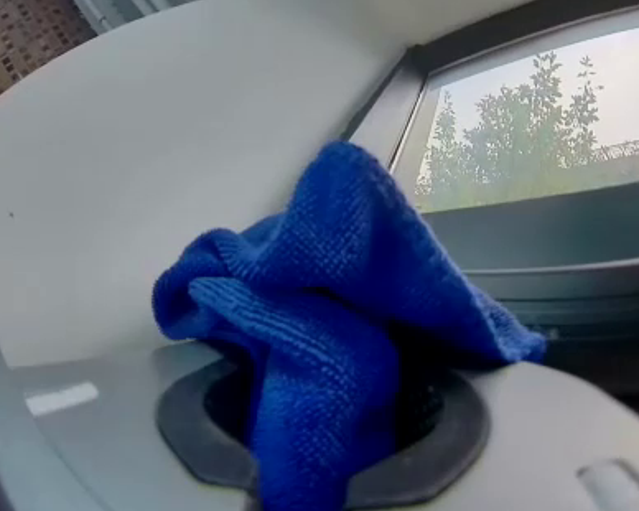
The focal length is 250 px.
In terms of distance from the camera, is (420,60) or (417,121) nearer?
(417,121)

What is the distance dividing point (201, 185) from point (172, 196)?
3.0 centimetres

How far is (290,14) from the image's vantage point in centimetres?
28.8

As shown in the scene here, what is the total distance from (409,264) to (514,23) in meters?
0.87

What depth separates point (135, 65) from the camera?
164 millimetres

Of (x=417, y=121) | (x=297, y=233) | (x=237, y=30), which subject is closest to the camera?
(x=297, y=233)

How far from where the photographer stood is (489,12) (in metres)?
0.40

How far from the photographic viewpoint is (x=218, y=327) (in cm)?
7.6

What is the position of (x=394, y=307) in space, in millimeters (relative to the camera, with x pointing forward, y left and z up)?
(71, -21, -15)

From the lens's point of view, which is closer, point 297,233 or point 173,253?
point 297,233

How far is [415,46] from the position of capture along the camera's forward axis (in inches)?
22.87

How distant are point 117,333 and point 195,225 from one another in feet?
0.37

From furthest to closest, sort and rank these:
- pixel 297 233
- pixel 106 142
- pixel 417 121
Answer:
pixel 417 121, pixel 106 142, pixel 297 233

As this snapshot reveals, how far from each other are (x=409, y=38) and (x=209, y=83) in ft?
2.45

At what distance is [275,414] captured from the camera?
0.07 meters

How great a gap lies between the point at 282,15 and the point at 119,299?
17.03 inches

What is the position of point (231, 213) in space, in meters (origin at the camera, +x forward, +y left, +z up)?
(0.237, 0.087, 0.039)

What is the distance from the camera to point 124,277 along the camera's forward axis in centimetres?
17.5

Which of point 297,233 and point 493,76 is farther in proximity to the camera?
point 493,76

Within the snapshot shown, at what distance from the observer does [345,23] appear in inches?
15.02

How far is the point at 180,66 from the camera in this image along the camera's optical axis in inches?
7.59

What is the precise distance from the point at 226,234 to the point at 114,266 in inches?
6.46

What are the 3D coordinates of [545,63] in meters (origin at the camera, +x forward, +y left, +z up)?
(0.378, -0.598, 0.467)
